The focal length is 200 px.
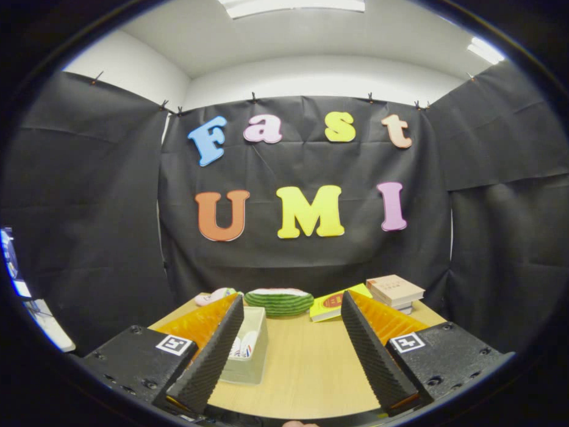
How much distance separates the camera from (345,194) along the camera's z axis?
40.98 inches

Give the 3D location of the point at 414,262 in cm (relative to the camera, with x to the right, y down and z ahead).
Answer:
(76.9, 33.4, 94.4)

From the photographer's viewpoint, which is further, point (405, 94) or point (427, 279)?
point (405, 94)

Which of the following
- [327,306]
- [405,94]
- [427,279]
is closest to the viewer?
[327,306]

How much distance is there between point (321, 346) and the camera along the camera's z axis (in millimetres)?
511

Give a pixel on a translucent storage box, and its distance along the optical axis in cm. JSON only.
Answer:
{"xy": [255, 354], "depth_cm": 34.5}

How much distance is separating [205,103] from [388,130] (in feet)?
4.719

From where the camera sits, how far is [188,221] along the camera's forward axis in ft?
3.608

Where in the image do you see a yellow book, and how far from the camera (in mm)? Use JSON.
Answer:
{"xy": [334, 302], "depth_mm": 747}

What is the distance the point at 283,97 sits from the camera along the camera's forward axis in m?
1.128

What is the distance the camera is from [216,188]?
1.115 meters

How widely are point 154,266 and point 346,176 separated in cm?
132.6

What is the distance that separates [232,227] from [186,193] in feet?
1.334

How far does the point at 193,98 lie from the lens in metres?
1.347

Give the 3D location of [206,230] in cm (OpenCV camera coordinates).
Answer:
(-46.2, 11.7, 109.4)

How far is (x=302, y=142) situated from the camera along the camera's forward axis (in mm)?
1086

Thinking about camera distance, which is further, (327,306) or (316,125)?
(316,125)

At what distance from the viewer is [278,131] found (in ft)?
3.647

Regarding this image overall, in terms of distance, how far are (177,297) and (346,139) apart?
1.599m

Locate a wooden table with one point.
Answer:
(314,372)
